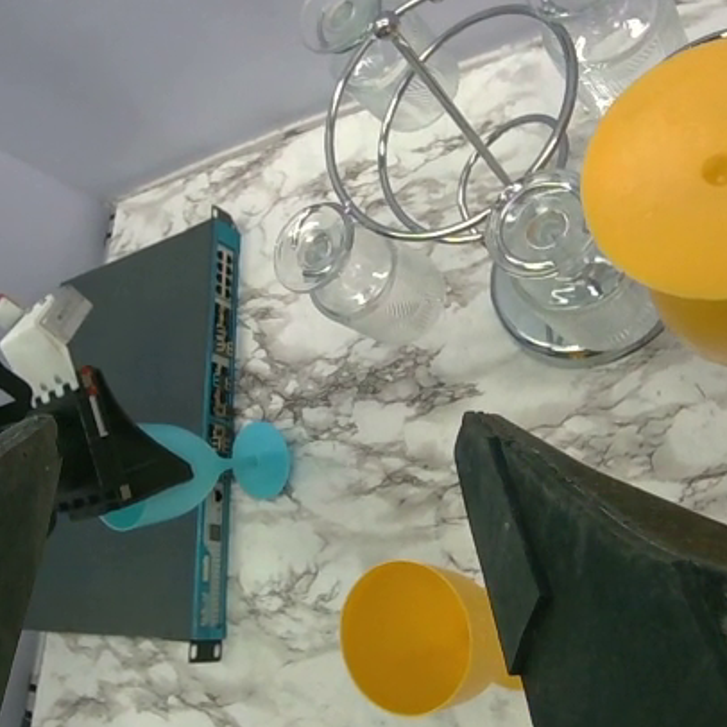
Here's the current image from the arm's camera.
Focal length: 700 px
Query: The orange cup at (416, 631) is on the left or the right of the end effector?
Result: right
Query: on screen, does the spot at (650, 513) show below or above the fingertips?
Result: below
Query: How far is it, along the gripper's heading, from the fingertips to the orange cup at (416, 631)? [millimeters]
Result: 62
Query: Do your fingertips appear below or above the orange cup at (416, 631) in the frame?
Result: above
